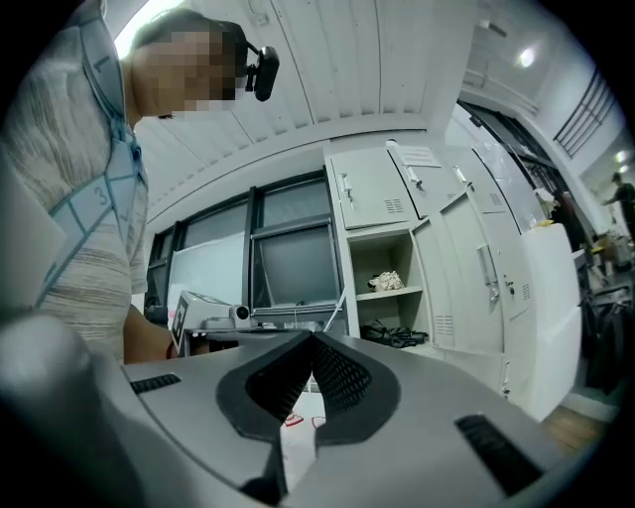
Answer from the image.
checking depth order, the spot at (317, 279) or the spot at (366, 219) nearer the camera? Answer in a sentence.
Answer:
In the comparison between the spot at (317, 279) and the spot at (366, 219), the closer to the camera is the spot at (366, 219).
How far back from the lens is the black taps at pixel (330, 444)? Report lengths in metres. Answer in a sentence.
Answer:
I don't see the black taps anywhere in the frame.
Looking at this photo, what's the depth of the spot at (380, 216)? Report lengths in metres. Tell me briefly.
Answer:
The spot at (380, 216) sits 0.537 m from the camera.
Point to any cloth, then give the depth in metres.
Answer:
(388, 280), 0.532 m
